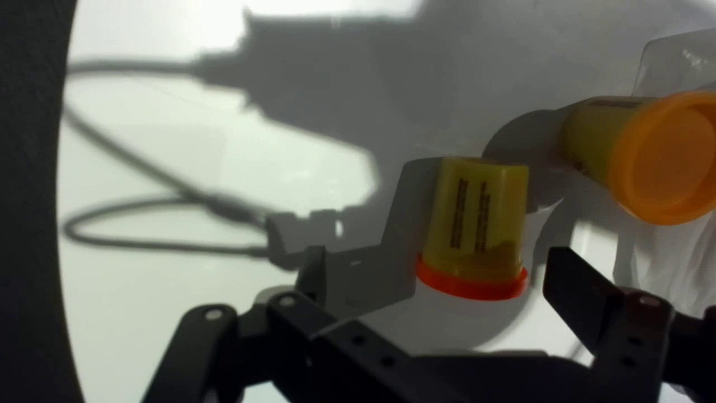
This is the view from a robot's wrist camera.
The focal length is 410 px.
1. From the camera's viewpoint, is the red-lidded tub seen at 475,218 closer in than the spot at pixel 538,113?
Yes
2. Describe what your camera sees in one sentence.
Black gripper fingers reach over a white surface where two small yellow containers, one with a red-orange rim and one with an orange rim, sit among dark shadows.
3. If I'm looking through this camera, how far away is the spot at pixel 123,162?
Around 7.5 inches.
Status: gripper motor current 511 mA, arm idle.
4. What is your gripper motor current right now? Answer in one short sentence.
My gripper motor current is 511 mA.
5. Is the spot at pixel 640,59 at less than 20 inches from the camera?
Yes
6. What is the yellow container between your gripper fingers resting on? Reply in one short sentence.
It is resting on the white surface.
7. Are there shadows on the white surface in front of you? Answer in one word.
Yes
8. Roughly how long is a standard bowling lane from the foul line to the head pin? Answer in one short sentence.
It is about 18 metres, or 60 feet, long.
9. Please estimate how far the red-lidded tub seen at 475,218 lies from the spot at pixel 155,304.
Somewhere around 6.7 inches.
